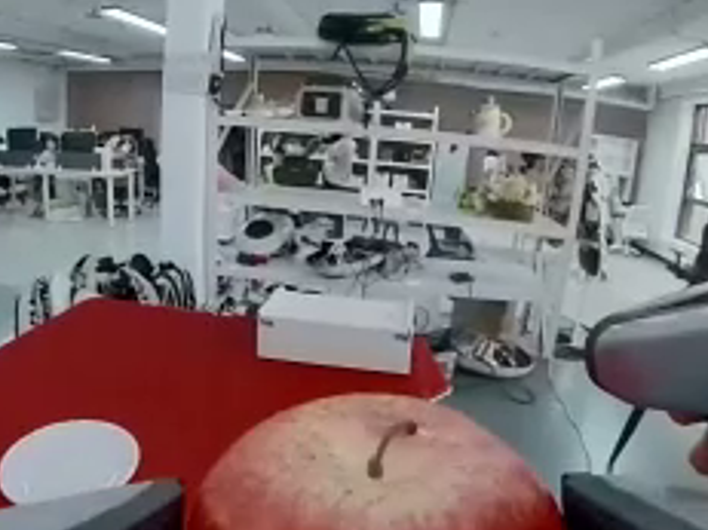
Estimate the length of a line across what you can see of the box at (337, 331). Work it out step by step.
True span ~ 25.1 cm
Endpoints: (254, 325), (413, 338)
Span in the image = sqrt((413 - 254)**2 + (338 - 325)**2) = 160 px
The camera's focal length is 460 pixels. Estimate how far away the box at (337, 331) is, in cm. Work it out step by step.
Depth = focal length * true span / span in the image = 460 * 25.1 / 160 = 72.2 cm
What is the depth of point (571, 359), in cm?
258.3
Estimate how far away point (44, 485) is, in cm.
39.2
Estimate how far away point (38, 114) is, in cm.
553.7
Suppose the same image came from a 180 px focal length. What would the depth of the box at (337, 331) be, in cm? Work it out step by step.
Depth = focal length * true span / span in the image = 180 * 25.1 / 160 = 28.2 cm
